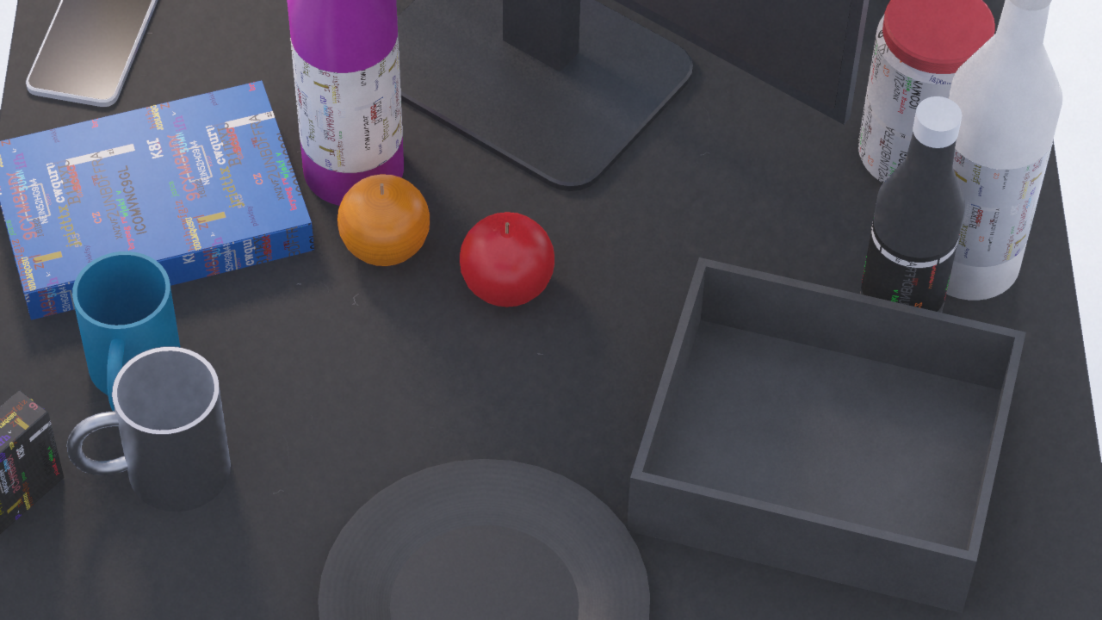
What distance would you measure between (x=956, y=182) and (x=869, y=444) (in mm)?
199

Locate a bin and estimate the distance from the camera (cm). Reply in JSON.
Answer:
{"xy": [826, 434], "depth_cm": 187.6}

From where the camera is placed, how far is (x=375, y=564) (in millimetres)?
1800

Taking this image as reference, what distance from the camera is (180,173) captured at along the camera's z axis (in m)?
1.97

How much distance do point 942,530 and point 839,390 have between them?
0.13 m

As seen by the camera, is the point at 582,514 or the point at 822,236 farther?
the point at 822,236

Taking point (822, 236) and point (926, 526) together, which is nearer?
point (926, 526)

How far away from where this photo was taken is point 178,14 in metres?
2.11

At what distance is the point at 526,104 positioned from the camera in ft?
6.71

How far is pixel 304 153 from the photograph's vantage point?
197.8 cm

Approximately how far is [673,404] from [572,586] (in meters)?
0.16

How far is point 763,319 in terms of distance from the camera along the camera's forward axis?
191.3cm

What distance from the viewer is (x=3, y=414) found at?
1781mm

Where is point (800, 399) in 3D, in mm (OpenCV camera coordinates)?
(176, 64, 1893)

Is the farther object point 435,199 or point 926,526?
point 435,199

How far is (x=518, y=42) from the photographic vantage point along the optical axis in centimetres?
207.1

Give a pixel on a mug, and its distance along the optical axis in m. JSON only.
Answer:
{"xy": [120, 302], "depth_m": 1.899}

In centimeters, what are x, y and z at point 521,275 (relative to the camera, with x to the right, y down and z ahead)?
(-2.1, -2.5, 189.8)

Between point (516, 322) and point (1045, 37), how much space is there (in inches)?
48.05
